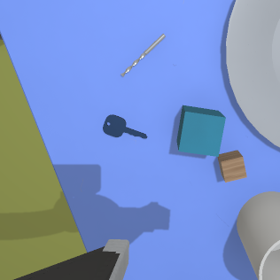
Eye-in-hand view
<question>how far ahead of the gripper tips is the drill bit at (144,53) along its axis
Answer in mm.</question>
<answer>230 mm along the approach axis.</answer>
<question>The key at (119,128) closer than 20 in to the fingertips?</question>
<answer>yep</answer>
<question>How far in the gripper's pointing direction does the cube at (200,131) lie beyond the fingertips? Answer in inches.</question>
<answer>Around 8.2 in to go.</answer>
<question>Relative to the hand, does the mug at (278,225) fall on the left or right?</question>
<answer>Right!</answer>
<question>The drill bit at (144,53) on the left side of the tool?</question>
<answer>yep</answer>
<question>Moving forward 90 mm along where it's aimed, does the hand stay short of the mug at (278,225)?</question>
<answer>yep</answer>
